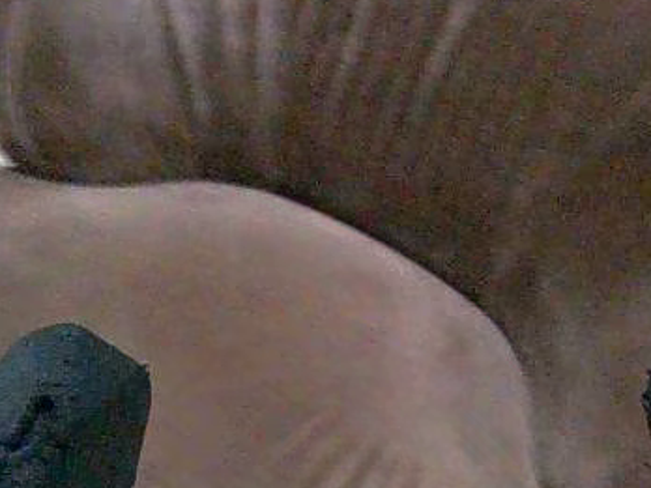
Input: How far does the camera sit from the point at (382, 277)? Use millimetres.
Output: about 778 millimetres
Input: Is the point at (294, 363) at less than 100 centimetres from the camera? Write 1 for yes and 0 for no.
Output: 1
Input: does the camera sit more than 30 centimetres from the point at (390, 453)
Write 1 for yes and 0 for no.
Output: 1
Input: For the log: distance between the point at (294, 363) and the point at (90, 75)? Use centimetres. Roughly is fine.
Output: about 39 centimetres
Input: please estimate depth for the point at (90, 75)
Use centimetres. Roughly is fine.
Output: about 81 centimetres
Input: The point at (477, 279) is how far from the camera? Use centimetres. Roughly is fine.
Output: about 77 centimetres
